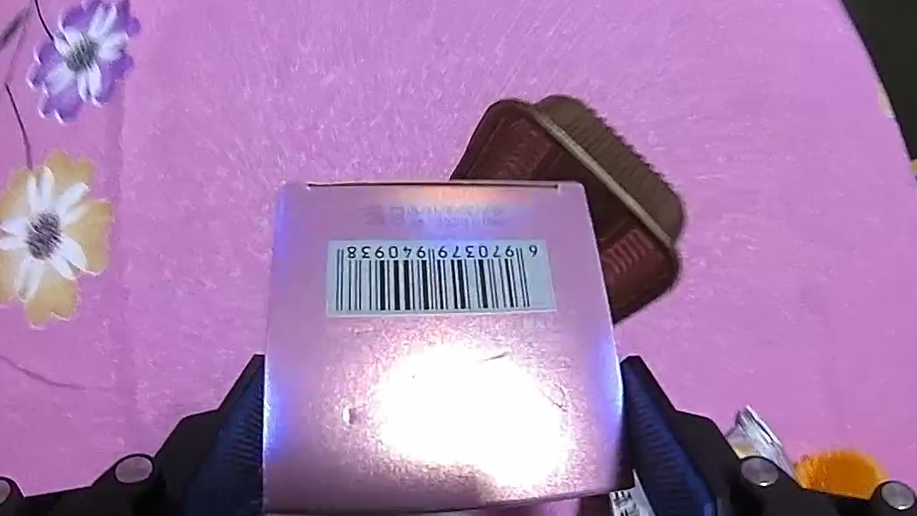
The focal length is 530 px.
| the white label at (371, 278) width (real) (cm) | 1.5 |
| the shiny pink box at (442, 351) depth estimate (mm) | 99 |
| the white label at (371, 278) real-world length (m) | 0.047 |
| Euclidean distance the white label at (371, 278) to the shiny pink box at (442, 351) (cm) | 2.0 |
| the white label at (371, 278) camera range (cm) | 10.4 |
